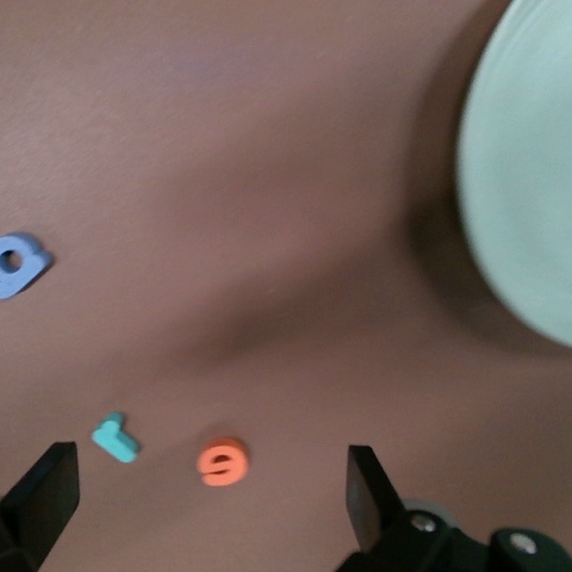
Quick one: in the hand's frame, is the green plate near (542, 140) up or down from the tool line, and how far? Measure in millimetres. 122 millimetres up
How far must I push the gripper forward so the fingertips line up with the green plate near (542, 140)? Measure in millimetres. Around 61 millimetres
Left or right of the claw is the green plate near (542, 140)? Right
